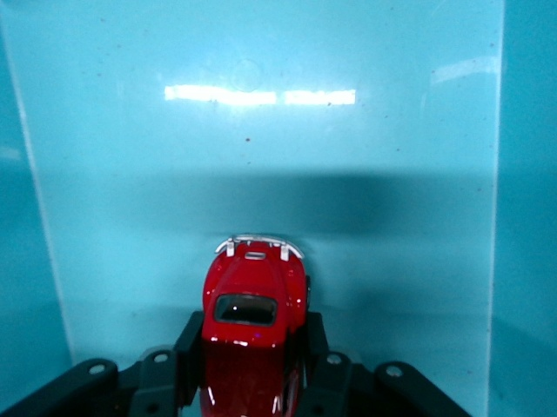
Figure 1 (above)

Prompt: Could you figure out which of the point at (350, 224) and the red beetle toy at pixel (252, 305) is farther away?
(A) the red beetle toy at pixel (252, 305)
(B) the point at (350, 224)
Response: B

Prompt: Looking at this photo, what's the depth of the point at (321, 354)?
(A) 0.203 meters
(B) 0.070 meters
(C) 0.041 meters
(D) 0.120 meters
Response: D

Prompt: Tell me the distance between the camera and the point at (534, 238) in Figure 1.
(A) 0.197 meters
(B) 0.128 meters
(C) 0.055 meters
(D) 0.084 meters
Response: B

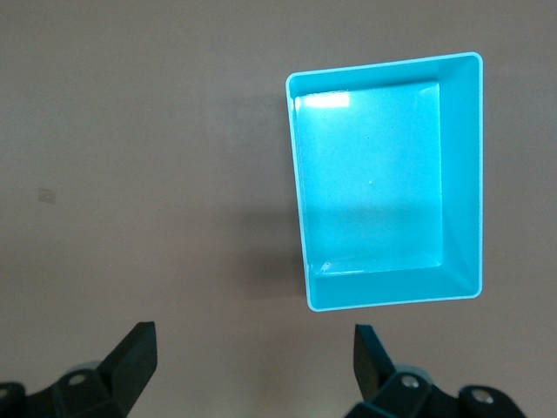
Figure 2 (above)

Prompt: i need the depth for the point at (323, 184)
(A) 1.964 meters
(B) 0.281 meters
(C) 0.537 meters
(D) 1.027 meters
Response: C

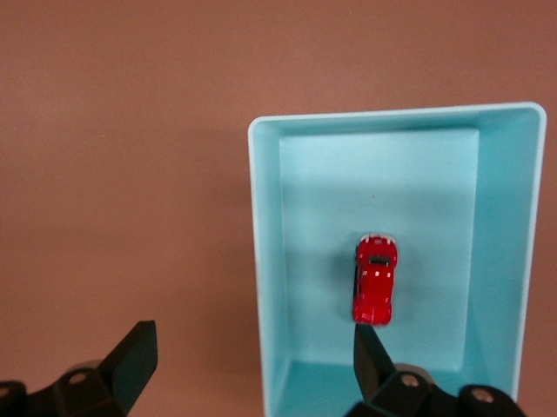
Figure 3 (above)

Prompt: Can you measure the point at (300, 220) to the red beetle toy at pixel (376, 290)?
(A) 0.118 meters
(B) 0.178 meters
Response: A

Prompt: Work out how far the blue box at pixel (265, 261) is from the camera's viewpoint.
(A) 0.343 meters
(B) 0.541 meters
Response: A

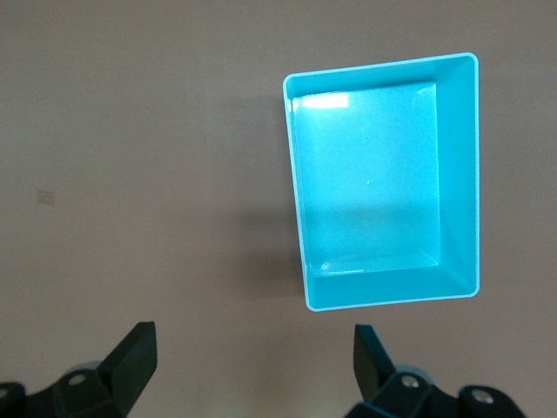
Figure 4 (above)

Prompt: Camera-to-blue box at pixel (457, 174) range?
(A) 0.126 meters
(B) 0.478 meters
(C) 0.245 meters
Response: B

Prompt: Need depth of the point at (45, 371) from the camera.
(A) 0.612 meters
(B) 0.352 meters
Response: A

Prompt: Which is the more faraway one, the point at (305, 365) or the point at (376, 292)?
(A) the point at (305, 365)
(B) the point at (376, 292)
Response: A

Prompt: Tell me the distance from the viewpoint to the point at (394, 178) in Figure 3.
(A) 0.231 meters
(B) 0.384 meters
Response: B

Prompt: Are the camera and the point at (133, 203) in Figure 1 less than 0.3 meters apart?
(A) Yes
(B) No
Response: A

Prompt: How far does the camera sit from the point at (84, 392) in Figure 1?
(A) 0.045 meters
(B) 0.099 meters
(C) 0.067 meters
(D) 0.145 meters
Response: B

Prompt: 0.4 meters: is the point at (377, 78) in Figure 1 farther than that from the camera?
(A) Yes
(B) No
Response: B

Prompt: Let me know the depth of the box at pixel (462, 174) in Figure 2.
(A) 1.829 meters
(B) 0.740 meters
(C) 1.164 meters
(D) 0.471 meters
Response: D

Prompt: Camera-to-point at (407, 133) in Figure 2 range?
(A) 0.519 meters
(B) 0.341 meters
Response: A

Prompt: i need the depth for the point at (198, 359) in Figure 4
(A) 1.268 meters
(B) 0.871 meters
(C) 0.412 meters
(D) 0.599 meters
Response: D

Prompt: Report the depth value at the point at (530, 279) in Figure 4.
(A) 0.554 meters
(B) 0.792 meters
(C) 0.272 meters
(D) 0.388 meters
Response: A

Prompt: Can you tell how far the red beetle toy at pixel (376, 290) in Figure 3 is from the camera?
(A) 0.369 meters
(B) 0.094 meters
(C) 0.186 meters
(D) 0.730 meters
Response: A

